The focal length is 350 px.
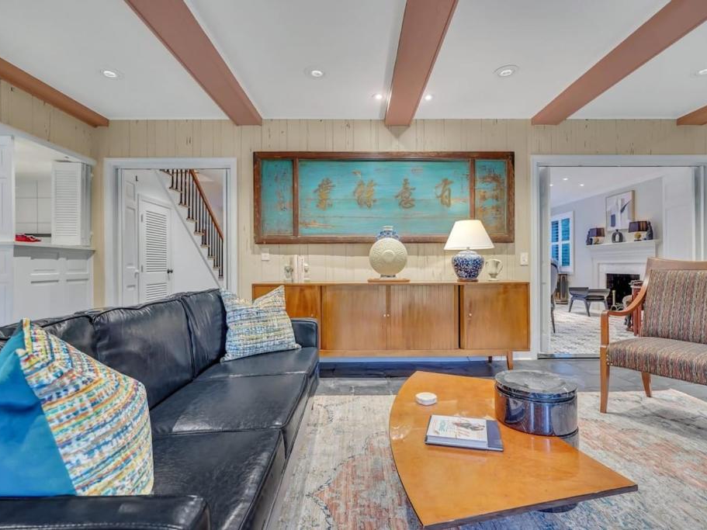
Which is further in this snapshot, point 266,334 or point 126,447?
point 266,334

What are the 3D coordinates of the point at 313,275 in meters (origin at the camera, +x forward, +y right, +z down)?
(3.51, -0.39, 0.10)

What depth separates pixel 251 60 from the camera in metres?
2.50

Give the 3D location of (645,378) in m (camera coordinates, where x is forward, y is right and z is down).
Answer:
(2.45, 2.06, 0.80)

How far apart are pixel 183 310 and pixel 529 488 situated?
1710 millimetres

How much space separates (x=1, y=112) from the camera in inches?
105

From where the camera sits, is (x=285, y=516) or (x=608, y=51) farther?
(x=608, y=51)

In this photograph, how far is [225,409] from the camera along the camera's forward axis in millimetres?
1383

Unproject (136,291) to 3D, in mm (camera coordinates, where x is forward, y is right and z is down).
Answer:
(4015, -2427, 295)

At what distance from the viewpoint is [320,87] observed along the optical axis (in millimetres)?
2877

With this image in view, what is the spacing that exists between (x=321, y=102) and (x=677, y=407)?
3.50 metres

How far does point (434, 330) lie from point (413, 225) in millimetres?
1063

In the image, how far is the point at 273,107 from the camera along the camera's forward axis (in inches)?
128

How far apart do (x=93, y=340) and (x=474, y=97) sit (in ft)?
10.3

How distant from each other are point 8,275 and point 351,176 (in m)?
2.85

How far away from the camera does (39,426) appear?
683 mm

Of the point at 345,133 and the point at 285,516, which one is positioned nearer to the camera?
the point at 285,516

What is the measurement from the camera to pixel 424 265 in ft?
11.5

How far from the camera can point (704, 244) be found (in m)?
3.47

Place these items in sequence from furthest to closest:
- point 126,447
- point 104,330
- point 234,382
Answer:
point 234,382 → point 104,330 → point 126,447

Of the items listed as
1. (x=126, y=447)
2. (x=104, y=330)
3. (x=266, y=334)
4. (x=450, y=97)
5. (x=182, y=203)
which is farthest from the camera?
(x=182, y=203)

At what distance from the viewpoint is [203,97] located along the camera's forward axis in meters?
3.06

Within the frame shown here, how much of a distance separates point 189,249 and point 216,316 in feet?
11.6
